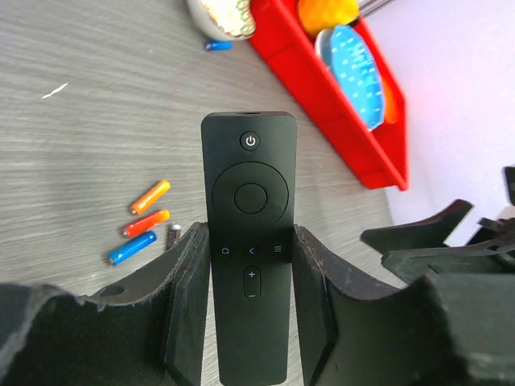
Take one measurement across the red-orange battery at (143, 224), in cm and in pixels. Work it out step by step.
Actual size ≈ 4.3 cm
Endpoints: (123, 234), (168, 213)
Size in pixels = √((168 − 123)² + (234 − 213)²) = 50 px
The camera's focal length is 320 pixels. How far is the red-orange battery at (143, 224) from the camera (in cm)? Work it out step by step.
Depth = focal length × actual size / size in pixels = 320 × 4.3 / 50 = 27.5 cm
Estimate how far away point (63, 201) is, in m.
0.23
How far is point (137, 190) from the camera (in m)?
0.28
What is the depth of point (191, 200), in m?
0.32
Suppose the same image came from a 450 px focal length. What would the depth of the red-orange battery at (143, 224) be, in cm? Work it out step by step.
Depth = focal length × actual size / size in pixels = 450 × 4.3 / 50 = 38.7 cm
